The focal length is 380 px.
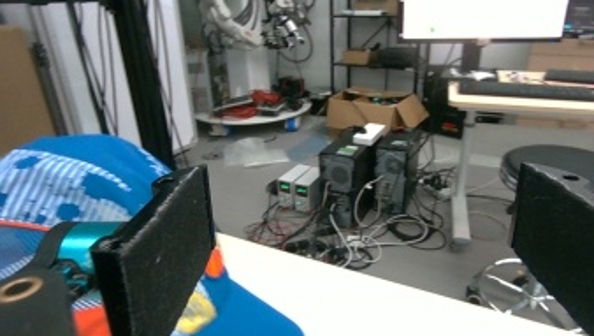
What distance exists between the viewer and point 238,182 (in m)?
2.261

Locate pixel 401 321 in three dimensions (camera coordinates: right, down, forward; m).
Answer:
(0.116, 0.169, 0.413)

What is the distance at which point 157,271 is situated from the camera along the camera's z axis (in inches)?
2.97

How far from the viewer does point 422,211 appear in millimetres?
1806

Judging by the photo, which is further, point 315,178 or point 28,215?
point 315,178

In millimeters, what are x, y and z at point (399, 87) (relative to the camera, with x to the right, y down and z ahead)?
(880, -690, 3211)

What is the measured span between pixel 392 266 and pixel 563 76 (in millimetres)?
983

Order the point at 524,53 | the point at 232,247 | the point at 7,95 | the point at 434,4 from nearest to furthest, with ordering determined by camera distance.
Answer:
the point at 232,247, the point at 434,4, the point at 7,95, the point at 524,53

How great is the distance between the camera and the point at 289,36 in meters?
3.013

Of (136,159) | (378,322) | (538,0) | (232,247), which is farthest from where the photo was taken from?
(538,0)

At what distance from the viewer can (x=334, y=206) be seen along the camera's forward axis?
5.573 feet

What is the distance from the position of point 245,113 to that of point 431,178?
1.607m

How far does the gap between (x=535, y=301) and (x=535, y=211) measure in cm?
132.3

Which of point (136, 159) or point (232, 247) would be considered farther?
point (232, 247)

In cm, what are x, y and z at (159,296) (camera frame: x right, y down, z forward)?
(-2.7, 2.5, 7.6)

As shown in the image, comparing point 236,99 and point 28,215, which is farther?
point 236,99

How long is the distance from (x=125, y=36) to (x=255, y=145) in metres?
1.517

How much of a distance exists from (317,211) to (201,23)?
6.720 ft

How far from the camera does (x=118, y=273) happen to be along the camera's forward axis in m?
0.065

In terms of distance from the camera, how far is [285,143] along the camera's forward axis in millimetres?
2817

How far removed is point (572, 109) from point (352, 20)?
8.268 ft

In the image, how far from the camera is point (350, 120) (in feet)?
8.830

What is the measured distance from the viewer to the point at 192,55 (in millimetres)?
2991
